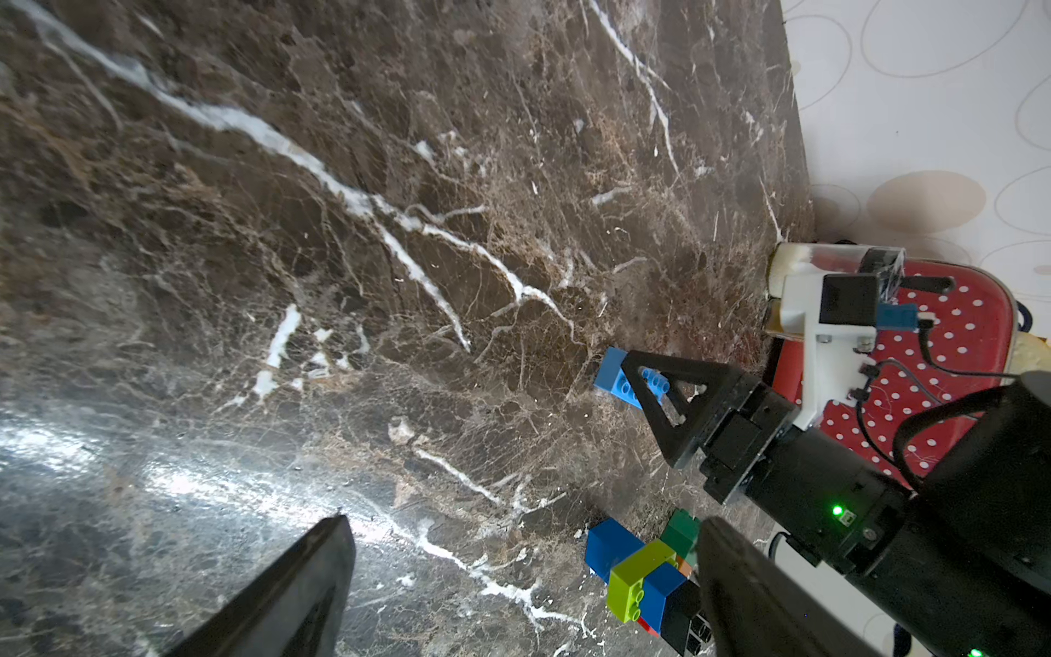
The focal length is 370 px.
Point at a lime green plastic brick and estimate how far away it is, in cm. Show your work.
Location: (640, 564)
Opposite edges: (613, 612), (661, 541)
Span in the image = sqrt((661 - 613)^2 + (612 - 541)^2) = 86 px
Real span ≈ 6.7 cm
Depth = focal length * real span / span in the image = 370 * 6.7 / 86 = 28.8 cm
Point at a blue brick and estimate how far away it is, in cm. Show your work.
Location: (614, 543)
Opposite edges: (589, 567), (625, 529)
Span in the image = sqrt((625 - 589)^2 + (567 - 529)^2) = 52 px
Real span ≈ 4.4 cm
Depth = focal length * real span / span in the image = 370 * 4.4 / 52 = 31.3 cm
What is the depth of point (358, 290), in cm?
17.2
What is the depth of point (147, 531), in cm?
14.4
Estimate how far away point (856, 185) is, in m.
0.498
